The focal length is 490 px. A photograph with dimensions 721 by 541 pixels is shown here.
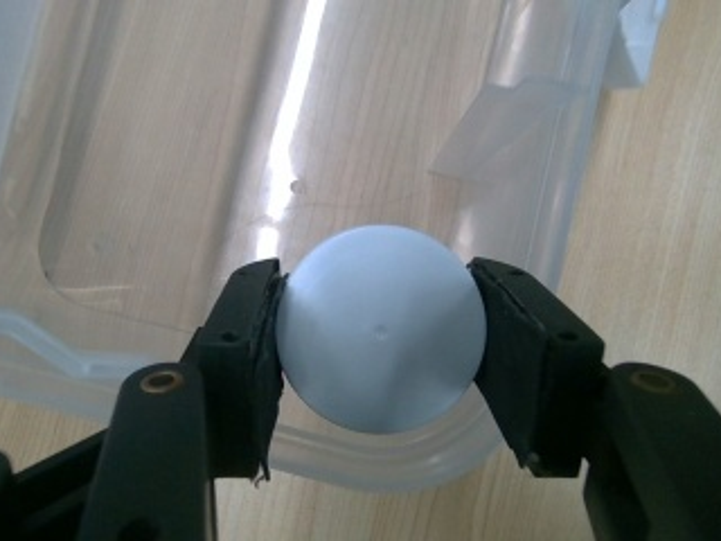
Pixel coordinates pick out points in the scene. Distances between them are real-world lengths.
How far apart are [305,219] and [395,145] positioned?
0.050 metres

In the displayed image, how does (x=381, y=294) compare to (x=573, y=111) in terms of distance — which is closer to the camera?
(x=381, y=294)

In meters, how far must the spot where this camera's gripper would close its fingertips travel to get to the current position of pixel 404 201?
0.105

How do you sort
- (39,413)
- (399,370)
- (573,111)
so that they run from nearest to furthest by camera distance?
(399,370) < (573,111) < (39,413)

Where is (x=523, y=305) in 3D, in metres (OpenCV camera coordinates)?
(0.027, 0.006, 0.083)

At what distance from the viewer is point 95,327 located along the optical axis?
0.205 metres

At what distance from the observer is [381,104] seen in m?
0.212

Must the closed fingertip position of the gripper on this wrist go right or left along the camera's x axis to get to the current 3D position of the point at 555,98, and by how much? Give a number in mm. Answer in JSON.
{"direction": "right", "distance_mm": 45}

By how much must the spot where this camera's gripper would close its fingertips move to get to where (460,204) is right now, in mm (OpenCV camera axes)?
(41, -35, 99)

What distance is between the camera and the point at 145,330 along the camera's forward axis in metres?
0.205

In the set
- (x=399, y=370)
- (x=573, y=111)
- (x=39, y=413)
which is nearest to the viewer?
(x=399, y=370)

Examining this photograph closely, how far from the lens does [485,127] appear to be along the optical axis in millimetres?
213

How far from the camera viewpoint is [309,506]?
20.6cm

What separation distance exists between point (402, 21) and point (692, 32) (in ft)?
0.405

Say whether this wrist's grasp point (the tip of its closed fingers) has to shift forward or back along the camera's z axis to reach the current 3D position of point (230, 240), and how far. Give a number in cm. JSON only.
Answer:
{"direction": "forward", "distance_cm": 9.5}

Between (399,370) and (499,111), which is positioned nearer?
(399,370)

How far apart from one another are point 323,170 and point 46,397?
157 mm

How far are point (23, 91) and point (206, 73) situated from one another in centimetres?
8.4

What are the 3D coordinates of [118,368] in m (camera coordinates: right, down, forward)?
(-0.105, 0.043, 0.204)

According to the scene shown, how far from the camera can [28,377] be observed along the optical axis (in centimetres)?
20.3

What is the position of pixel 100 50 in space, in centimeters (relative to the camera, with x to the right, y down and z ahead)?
(-11.6, -9.8, 20.8)

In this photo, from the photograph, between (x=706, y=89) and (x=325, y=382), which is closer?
(x=325, y=382)

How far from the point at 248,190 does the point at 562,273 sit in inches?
5.41

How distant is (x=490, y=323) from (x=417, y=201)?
125mm

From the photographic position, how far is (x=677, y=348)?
21.4 cm

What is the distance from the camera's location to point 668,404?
6.5cm

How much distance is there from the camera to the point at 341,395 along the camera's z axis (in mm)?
87
